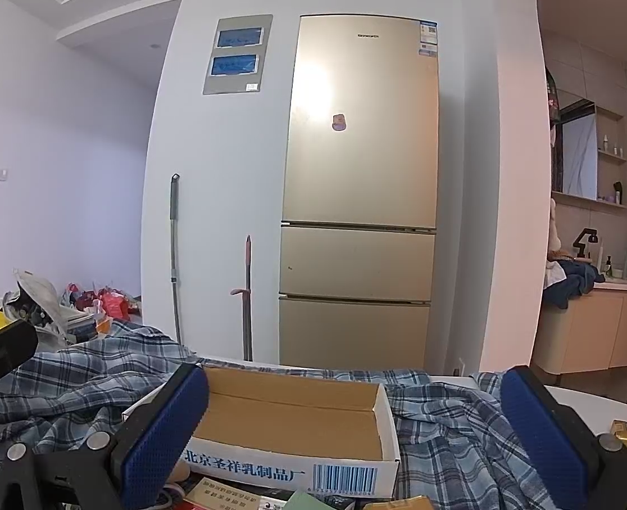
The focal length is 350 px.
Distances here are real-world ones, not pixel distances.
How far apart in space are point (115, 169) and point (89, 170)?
0.355m

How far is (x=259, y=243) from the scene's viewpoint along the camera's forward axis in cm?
170.8

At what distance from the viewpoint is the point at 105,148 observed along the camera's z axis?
2842mm

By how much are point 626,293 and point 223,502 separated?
66.42 inches

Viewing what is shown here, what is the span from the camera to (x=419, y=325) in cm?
112.8

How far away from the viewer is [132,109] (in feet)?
10.207

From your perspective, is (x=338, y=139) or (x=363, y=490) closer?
(x=363, y=490)

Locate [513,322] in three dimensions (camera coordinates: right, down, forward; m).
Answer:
(0.773, 0.262, 1.166)

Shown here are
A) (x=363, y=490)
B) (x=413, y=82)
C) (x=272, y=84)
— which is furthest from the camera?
(x=272, y=84)

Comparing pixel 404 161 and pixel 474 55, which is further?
pixel 474 55

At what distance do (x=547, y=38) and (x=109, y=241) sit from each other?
397.3 centimetres

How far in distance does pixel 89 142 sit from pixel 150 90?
110.5 centimetres

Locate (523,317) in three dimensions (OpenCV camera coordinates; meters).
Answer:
(0.820, 0.245, 1.159)

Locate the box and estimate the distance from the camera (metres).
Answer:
(292, 431), 0.346 metres

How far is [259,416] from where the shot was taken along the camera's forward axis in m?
0.374

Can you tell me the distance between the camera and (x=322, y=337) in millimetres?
1174

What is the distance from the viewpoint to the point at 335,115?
44.03 inches

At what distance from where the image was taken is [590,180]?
4.788 feet
